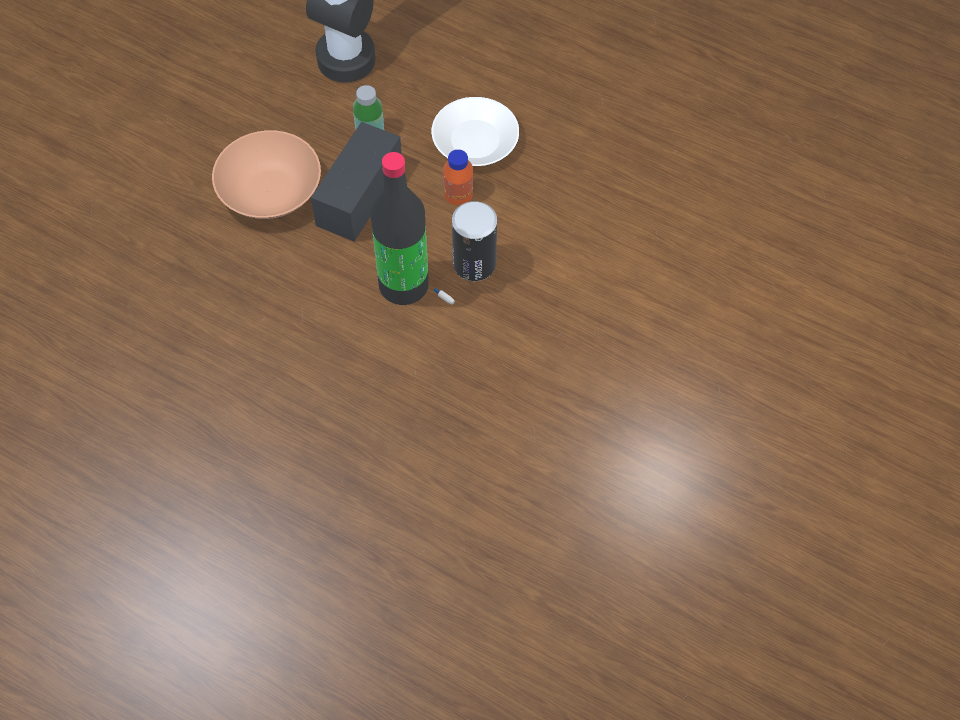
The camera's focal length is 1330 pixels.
> What's nearer the camera in this picture, the bottle at <399, 236> or the plate at <476, 130>?
bottle
> Distance from the box at <353, 182> to the surface at <677, 15>? (in feet) Number only.
2.2
> How far is the plate at <476, 130> from the surface at <218, 161>? (in feet) Number only.
1.4
> What depth does the camera see the surface at <677, 15> at? (in feet) Number only.
7.5
> For this image, determine the depth of the box at <353, 182>. (in feet) Number only.
6.6
